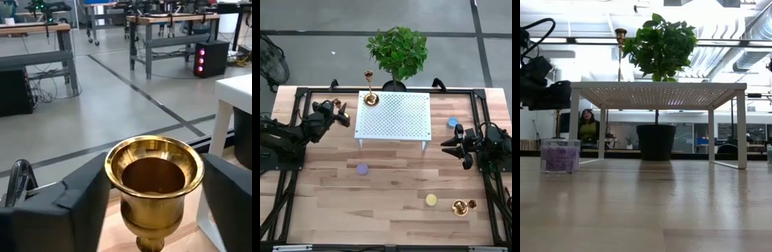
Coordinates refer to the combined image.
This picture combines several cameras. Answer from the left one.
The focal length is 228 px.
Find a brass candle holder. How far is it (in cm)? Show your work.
Position in the image: (154, 174)
Edges: (143, 136), (176, 228)
Apparent size = sqrt((176 - 143)^2 + (228 - 136)^2) = 98 px
Physical size ≈ 4.0 cm
Depth = focal length * physical size / apparent size = 228 * 4.0 / 98 = 9.3 cm
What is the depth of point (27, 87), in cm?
240.8
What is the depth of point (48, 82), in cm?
340.7
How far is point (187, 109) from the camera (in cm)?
267.3
